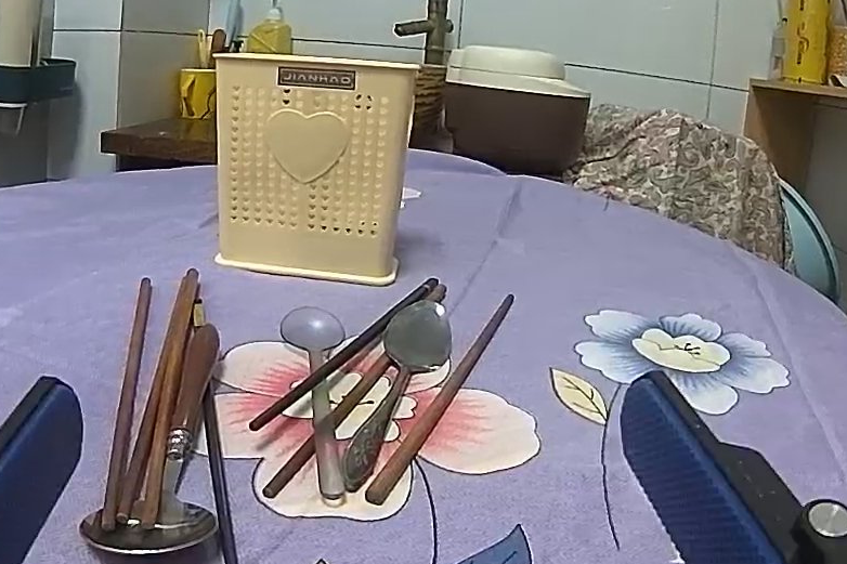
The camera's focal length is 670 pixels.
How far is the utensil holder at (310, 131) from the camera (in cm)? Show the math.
True size ≈ 13.1 cm
Edges: (217, 162), (402, 174)
Apparent size = sqrt((402 - 217)^2 + (174 - 162)^2) = 185 px
Depth = focal length * true size / apparent size = 670 * 13.1 / 185 = 47.4 cm
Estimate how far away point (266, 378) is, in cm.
32.7
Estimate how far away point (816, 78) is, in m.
1.101
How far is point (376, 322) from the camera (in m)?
0.409
